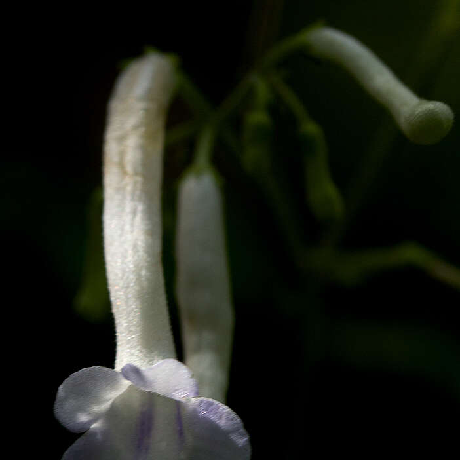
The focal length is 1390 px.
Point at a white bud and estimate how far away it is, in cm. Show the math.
Position in the image: (383, 86)
Endpoints: (314, 29), (444, 135)
Size in pixels = sqrt((444 - 314)^2 + (135 - 29)^2) = 168 px
Real size: about 1.3 cm
Distance = focal length * real size / size in pixels = 1390 * 1.3 / 168 = 10.8 cm
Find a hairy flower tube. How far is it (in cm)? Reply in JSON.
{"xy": [207, 350], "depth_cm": 11.3}
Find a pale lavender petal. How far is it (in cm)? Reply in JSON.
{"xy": [105, 459], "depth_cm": 10.1}
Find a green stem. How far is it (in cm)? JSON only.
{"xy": [287, 47], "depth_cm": 12.4}
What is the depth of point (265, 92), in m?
0.122
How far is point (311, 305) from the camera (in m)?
0.140
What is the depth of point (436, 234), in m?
0.143
